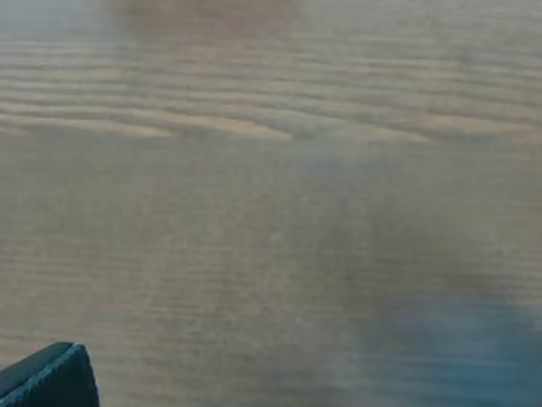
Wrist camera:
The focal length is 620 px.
> Measured from the camera, is the surface at (483,227) farther than the surface at (246,400)?
Yep
> Please report the distance between the lens and the surface at (42,59).
38.2 cm
> How far are the surface at (42,59) and the surface at (483,227) from each other?
27.1 cm
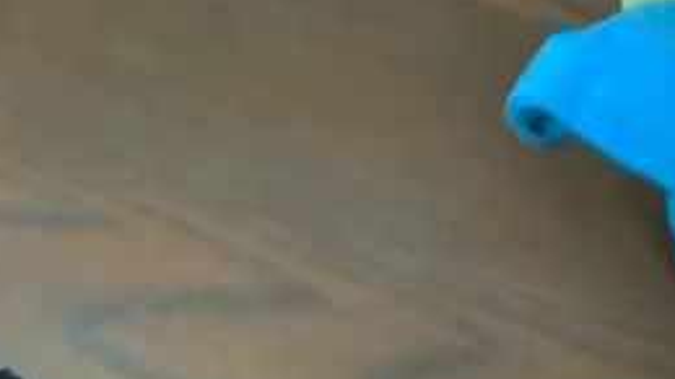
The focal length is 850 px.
> Please report the distance between the lens and the surface at (377,164).
42.3 cm
> How far are the surface at (411,159) and the surface at (281,79) from each other?
7.8 cm
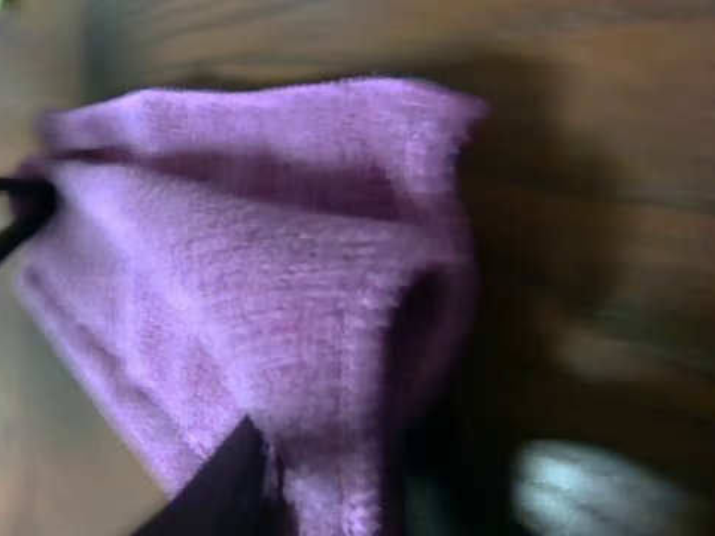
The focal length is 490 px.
> Please report the distance between the lens and the surface at (599,113).
7.2 cm
> How far are the surface at (551,42) and the surface at (626,201) from each other?
2.8 cm
